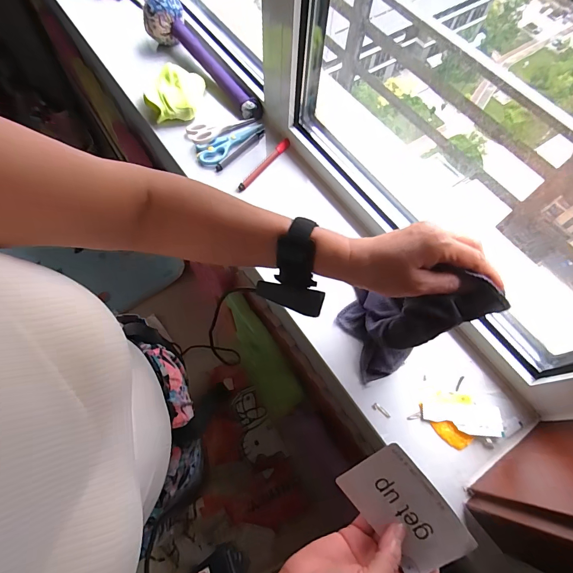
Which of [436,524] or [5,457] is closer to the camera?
[5,457]

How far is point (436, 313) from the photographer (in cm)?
33.8

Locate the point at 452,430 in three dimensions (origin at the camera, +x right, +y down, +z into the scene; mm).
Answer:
(205, 178, 424)

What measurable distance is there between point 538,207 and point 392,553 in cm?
110.4

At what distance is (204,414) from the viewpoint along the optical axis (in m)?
1.31

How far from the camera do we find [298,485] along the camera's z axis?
1.22m

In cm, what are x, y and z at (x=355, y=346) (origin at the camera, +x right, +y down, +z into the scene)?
(9.5, 8.2, 46.7)

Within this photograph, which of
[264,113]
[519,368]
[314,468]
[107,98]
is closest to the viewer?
[519,368]

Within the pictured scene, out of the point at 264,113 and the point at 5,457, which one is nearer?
the point at 5,457

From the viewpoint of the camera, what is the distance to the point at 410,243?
310 mm

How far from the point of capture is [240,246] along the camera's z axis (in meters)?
0.34

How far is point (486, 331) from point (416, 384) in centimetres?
11.6

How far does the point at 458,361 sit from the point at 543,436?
0.389ft

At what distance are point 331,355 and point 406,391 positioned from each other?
0.11 metres

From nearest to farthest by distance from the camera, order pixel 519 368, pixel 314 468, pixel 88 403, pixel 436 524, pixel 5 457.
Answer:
1. pixel 5 457
2. pixel 88 403
3. pixel 436 524
4. pixel 519 368
5. pixel 314 468

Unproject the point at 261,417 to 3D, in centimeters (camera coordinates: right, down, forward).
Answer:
(-9.7, 50.2, 131.4)

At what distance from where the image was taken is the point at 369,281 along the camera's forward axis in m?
0.33

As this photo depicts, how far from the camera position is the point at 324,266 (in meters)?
0.34

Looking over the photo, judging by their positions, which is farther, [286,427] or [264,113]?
[286,427]

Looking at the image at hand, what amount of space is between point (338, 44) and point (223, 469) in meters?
1.67

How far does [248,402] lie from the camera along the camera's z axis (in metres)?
1.33

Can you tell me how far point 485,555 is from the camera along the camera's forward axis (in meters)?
0.62

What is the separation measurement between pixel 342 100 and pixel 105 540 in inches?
31.72
